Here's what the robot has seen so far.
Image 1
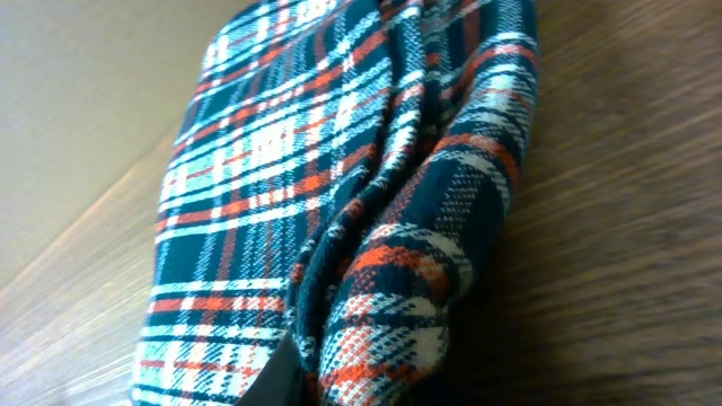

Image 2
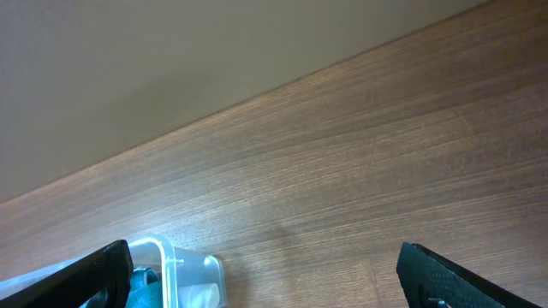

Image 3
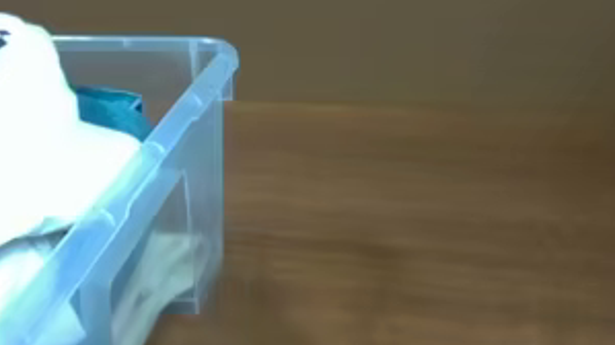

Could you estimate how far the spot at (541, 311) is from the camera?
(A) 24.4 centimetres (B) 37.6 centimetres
B
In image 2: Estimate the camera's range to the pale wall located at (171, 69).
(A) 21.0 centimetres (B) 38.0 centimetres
B
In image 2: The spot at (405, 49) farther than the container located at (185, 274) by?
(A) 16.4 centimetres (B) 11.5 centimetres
B
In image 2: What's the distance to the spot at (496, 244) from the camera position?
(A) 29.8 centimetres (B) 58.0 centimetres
A
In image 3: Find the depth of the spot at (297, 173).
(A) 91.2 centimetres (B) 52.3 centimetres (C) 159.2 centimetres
B
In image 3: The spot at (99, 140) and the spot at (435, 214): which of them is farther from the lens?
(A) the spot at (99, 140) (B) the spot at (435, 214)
B
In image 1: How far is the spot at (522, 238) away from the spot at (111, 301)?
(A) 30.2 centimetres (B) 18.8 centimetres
A
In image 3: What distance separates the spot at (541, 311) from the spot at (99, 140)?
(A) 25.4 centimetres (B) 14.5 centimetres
A
